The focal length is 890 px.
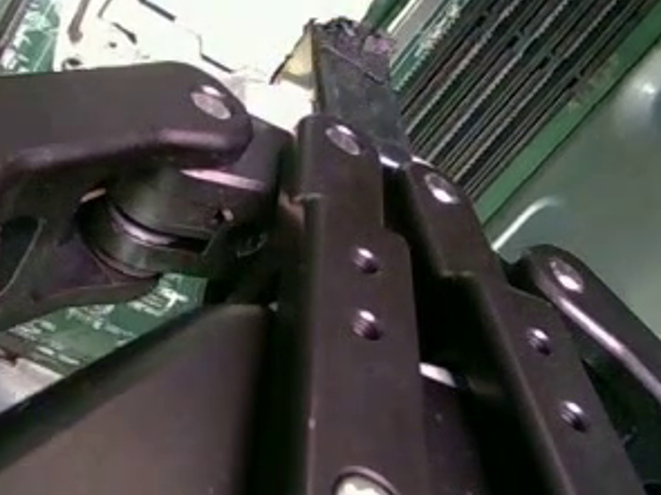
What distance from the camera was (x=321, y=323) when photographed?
0.271ft

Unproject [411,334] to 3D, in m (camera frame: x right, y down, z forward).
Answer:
(0.008, 0.008, 0.089)

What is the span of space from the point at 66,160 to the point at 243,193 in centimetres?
2.9

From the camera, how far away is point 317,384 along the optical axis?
75 millimetres

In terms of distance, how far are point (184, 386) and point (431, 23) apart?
15.4 cm

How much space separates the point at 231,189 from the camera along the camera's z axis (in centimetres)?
11.4

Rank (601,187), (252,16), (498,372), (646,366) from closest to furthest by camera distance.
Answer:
1. (498,372)
2. (646,366)
3. (252,16)
4. (601,187)

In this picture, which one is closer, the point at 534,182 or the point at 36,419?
the point at 36,419

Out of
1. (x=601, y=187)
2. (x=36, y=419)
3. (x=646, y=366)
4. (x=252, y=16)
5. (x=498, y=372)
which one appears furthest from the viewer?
(x=601, y=187)

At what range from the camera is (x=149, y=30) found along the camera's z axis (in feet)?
0.656

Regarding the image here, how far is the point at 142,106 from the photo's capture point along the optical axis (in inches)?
4.10

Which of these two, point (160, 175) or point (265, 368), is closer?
point (265, 368)

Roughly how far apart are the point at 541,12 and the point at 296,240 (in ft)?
0.454

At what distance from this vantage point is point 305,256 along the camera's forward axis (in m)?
0.093

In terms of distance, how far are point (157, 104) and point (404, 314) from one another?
0.040 m

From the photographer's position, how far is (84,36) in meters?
0.202

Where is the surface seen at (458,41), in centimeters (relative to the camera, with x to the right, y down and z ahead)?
(3.1, -5.0, 21.4)

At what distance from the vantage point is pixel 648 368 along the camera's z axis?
0.113 m

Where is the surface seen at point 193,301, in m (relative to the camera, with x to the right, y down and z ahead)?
(-0.040, 0.015, 0.260)

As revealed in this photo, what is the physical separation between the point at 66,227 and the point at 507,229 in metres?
0.162

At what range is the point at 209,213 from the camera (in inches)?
4.40

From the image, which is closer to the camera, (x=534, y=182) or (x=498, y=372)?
(x=498, y=372)

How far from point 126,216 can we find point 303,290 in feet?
0.104
